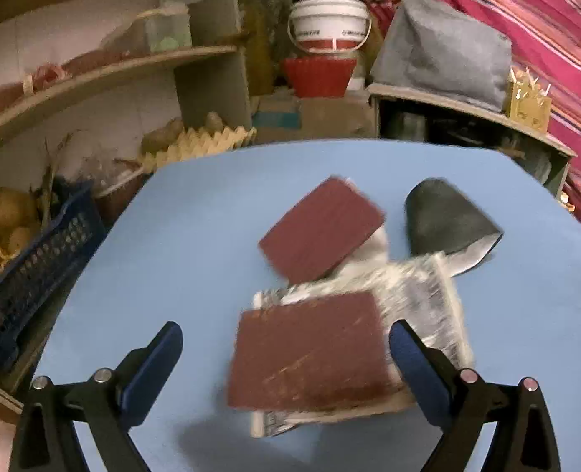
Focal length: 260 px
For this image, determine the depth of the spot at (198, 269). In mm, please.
217 mm
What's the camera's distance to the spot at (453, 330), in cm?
10.2 cm
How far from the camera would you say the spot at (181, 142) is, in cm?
68.0 cm
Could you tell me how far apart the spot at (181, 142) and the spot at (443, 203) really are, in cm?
71.3 cm
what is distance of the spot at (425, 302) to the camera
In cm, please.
11.9 cm
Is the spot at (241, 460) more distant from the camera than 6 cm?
Yes
